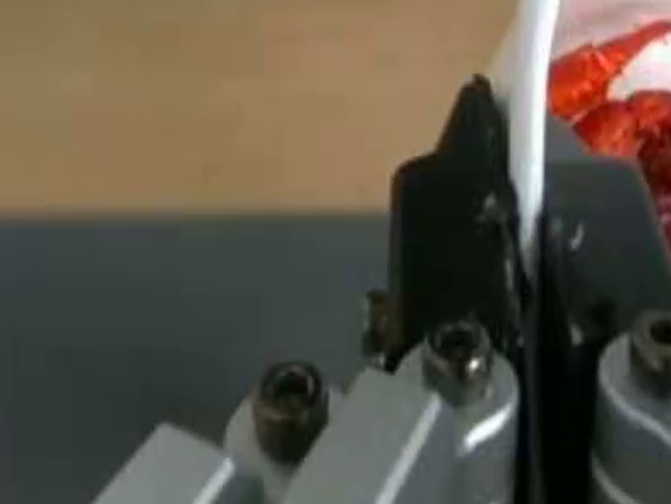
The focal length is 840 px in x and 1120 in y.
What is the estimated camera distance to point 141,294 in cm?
48.7

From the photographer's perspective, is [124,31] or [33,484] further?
[124,31]

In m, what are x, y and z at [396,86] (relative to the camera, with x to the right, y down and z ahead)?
(0.046, -0.091, 0.598)

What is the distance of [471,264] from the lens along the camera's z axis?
0.107 metres

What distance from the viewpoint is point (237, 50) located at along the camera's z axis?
57.8 centimetres

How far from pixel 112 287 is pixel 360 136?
182mm

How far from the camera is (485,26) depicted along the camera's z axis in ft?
2.113

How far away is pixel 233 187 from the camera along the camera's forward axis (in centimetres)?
53.1

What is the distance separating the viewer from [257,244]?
517 mm

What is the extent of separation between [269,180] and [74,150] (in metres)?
0.117

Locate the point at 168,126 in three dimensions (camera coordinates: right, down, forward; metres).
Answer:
(-0.104, -0.061, 0.539)

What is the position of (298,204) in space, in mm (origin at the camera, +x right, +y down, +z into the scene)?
(-21, -24, 537)

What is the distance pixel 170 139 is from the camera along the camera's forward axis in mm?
536

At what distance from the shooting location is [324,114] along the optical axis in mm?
571

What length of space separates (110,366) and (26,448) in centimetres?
5.1

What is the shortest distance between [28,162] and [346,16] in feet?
0.773

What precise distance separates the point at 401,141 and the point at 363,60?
0.059m

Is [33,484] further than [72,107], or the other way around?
[72,107]

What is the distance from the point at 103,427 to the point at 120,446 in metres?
0.012

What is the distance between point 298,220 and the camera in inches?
20.93
